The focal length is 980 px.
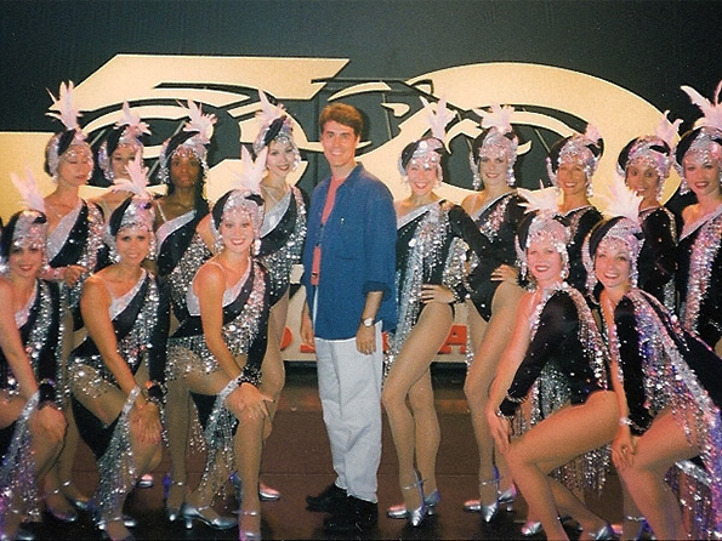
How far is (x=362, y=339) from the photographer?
13.1 ft

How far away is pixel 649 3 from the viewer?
18.7 feet

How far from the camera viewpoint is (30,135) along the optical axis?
5.83 m

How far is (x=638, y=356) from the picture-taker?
10.9 feet

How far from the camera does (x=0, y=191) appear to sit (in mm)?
5889

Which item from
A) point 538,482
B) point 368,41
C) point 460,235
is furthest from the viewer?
point 368,41

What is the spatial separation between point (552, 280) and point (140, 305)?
159 centimetres

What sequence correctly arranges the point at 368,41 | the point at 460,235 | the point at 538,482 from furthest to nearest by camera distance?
the point at 368,41 → the point at 460,235 → the point at 538,482

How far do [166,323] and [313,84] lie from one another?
250 cm

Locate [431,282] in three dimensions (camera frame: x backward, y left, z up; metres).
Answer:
(-4.15, -0.30, -0.05)

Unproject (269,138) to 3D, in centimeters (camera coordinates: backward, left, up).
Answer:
(-432, 40, 58)

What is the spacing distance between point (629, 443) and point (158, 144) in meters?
3.77

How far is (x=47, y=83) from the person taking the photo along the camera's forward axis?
19.1 ft

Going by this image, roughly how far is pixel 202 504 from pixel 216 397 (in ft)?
1.45

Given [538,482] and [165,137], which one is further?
[165,137]

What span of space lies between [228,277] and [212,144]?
2260mm

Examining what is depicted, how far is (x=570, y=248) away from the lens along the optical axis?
4042 mm

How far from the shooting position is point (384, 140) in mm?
6073

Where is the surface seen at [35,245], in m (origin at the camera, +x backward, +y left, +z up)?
(-3.69, 1.22, 0.09)

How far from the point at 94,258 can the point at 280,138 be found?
0.96 meters

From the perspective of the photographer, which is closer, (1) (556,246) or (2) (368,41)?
(1) (556,246)

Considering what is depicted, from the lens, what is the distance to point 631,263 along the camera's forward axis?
341 centimetres

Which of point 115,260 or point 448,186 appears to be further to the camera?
point 448,186
